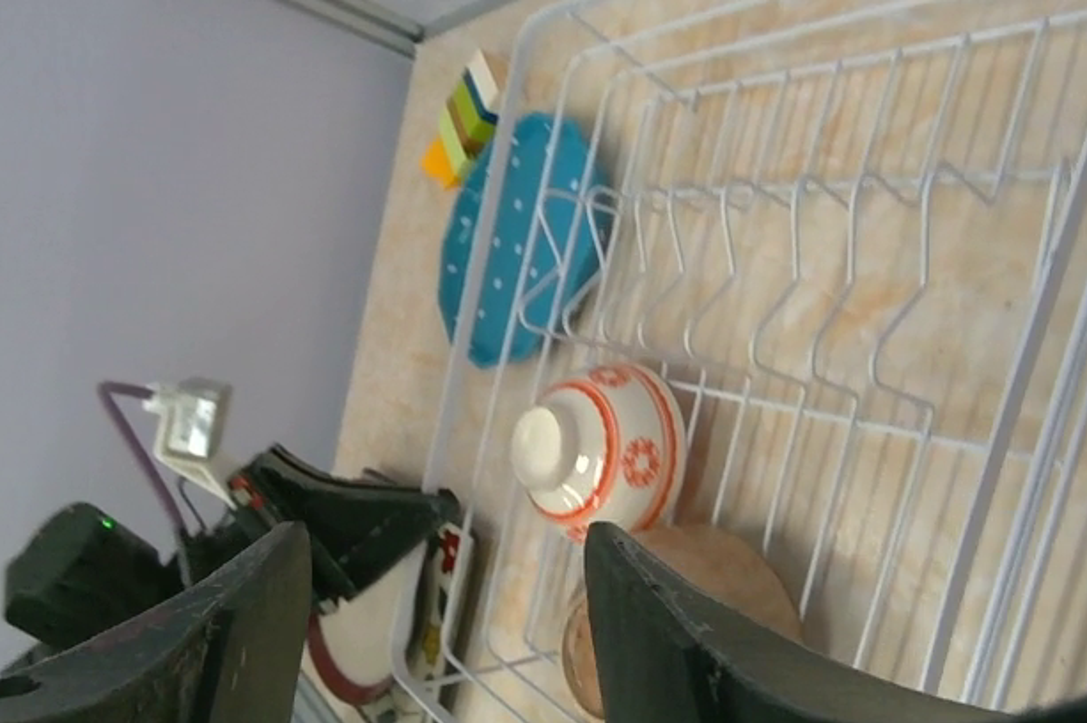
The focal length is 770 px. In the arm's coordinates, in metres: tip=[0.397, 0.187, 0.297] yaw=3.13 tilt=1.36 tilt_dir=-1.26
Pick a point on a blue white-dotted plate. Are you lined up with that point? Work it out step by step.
Blue white-dotted plate: pixel (522, 266)
Going straight down, the gripper lands at: (1029, 608)
Gap right in the image ≈ -0.250 m
Gap up in the image ≈ 0.253 m
Image right, in the arm's axes = (cos(yaw), sin(yaw)) = (cos(3.13), sin(3.13)) = (-1.000, 0.012)
Image up, in the arm's axes = (-sin(yaw), cos(yaw)) = (-0.012, -1.000)
Move = gap right × image right + gap up × image up = -0.250 × (-1.000, 0.012) + 0.253 × (-0.012, -1.000) = (0.247, -0.256) m
Target = tip + move = (0.397, 0.187) + (0.247, -0.256) = (0.644, -0.069) m
Distance to move = √(0.247² + (-0.256)²) = 0.356 m
Lined up (within 0.02 m)? 0.356 ≥ 0.02, so no
